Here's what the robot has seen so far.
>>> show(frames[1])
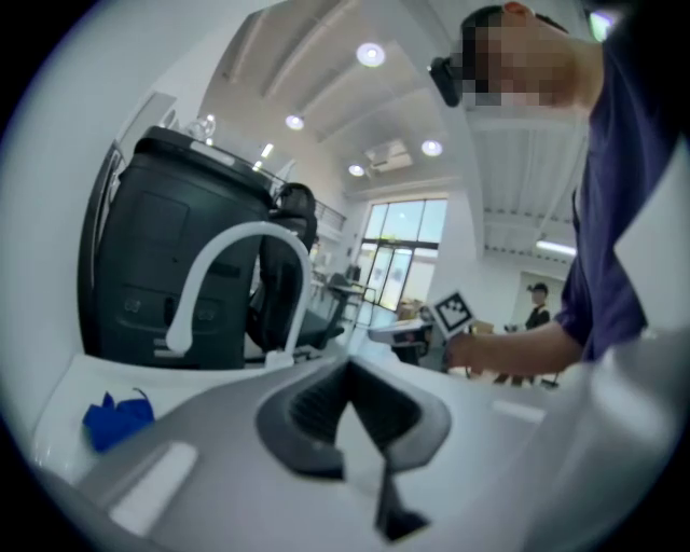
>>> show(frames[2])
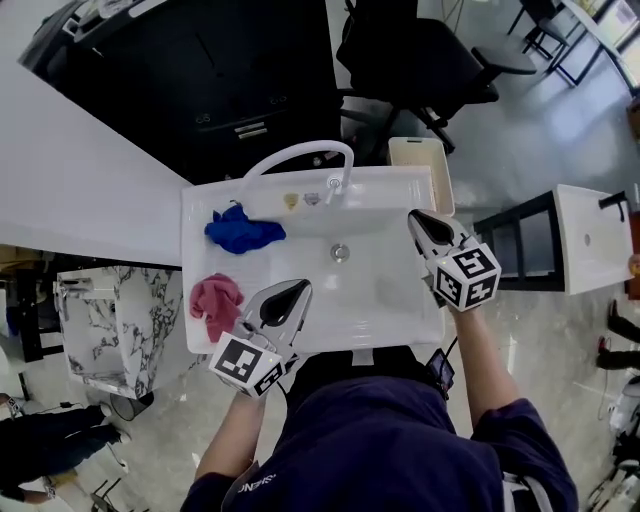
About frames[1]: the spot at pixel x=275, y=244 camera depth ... 2.6 ft
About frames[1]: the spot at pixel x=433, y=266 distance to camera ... 14.2 ft
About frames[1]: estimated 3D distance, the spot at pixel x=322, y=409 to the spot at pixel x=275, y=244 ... 2.8 ft
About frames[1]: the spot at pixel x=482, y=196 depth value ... 5.6 ft
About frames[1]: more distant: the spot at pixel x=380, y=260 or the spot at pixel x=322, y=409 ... the spot at pixel x=380, y=260
